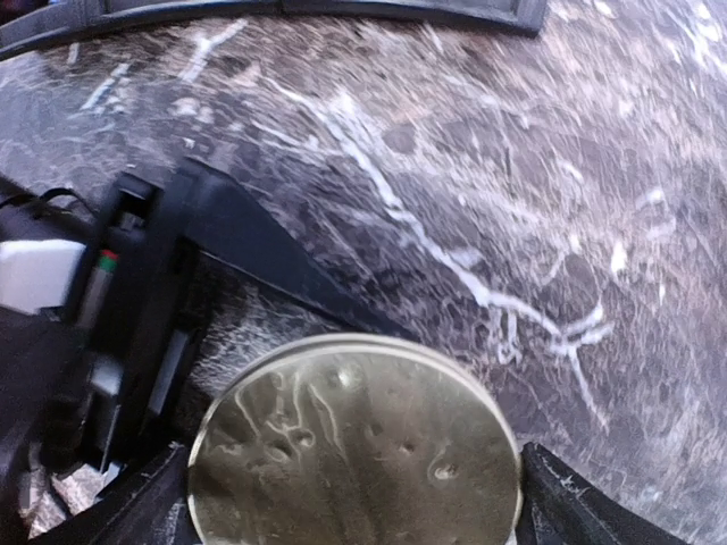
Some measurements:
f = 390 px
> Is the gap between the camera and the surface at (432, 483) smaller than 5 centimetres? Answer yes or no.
no
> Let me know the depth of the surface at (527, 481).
8.6 centimetres or so.
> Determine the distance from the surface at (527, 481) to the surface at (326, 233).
Looks like 11.9 centimetres.
